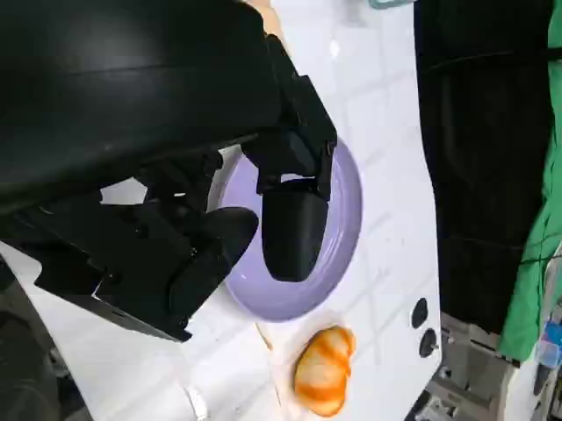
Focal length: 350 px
Q: distance from camera to pixel <522, 153>, in cm? Just the number.
A: 72.7
Q: More than 23 cm between the camera and pixel <270, 332>? Write 1 for yes and 0 for no.
A: 1
Q: For this image, is the camera closer to pixel <393, 344> or not, when compared with pixel <500, 328>? Write 1 for yes and 0 for no.
A: 1
Q: Does pixel <363, 341> lie farther from the camera than pixel <528, 275>? Write 1 for yes and 0 for no.
A: 0
Q: Depth of pixel <401, 93> from the viewer, in cm? Just the number.
A: 47.7
